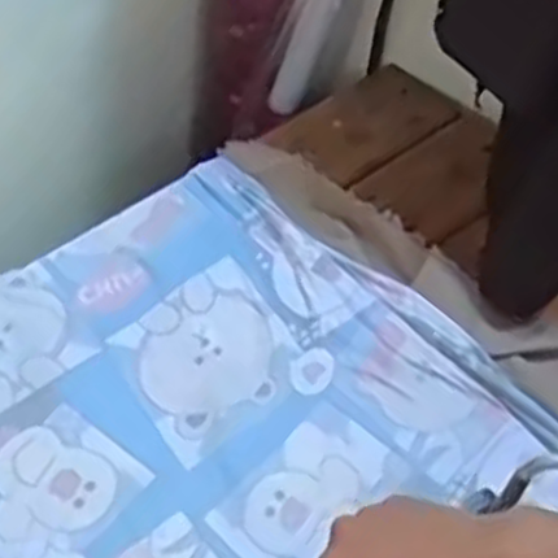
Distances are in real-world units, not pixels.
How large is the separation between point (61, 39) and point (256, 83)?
0.657 feet

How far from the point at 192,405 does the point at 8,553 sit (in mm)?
160

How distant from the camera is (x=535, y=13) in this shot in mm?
671

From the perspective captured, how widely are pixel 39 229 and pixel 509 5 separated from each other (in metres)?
0.585

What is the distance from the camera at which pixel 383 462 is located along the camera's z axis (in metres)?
0.699

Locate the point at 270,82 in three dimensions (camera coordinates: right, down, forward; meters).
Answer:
(-0.009, -0.201, 1.006)

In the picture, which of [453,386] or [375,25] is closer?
[453,386]

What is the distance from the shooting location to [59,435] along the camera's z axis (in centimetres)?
70.2

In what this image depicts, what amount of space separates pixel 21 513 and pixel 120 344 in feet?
0.477

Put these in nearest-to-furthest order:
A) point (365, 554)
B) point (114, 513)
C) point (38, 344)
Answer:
point (365, 554), point (114, 513), point (38, 344)

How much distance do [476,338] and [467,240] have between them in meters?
0.122

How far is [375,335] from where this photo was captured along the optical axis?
752mm

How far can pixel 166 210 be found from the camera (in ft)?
2.708

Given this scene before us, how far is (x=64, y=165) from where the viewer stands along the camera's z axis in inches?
40.99

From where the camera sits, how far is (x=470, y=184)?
904mm

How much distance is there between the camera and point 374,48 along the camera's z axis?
95.3cm

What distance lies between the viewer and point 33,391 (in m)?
0.720

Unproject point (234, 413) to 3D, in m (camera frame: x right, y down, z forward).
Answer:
(-0.032, 0.097, 0.716)

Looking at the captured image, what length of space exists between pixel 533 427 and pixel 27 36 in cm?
60.4

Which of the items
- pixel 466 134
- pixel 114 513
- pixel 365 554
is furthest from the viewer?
pixel 466 134

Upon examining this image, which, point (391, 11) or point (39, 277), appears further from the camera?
point (391, 11)

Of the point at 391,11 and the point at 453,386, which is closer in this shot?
the point at 453,386

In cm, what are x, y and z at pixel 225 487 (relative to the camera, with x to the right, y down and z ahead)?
(-3.7, 14.4, 68.6)
